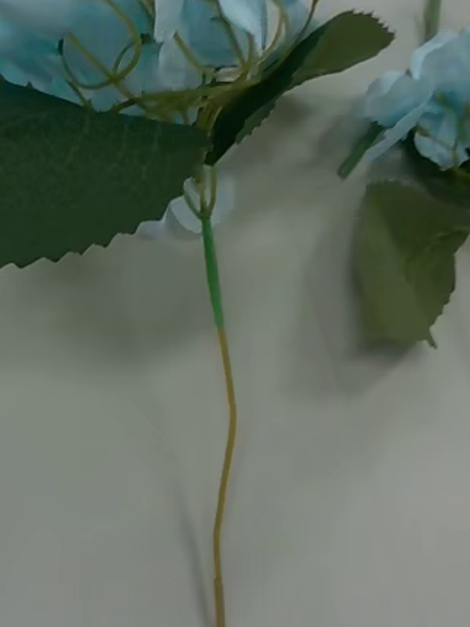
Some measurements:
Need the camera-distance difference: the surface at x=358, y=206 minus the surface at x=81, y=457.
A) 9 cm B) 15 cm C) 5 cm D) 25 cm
C

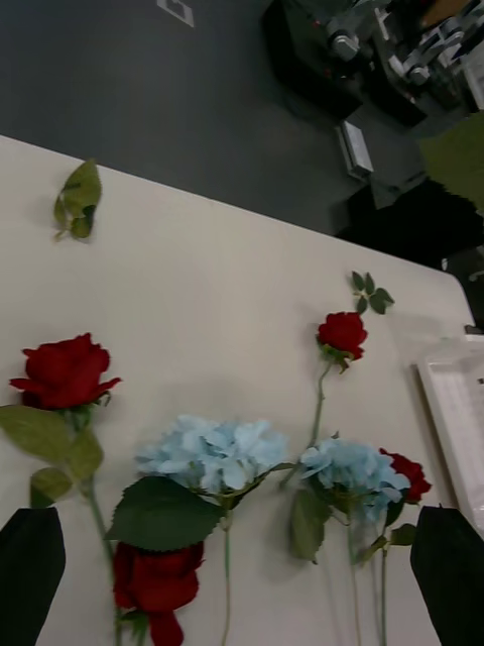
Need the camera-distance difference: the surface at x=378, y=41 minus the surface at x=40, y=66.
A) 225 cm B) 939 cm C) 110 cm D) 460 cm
A

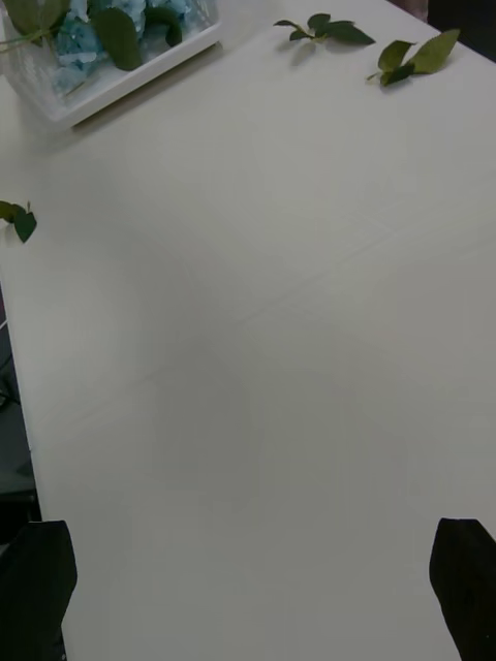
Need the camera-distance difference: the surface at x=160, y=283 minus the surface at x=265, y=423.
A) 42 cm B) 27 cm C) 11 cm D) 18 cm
C

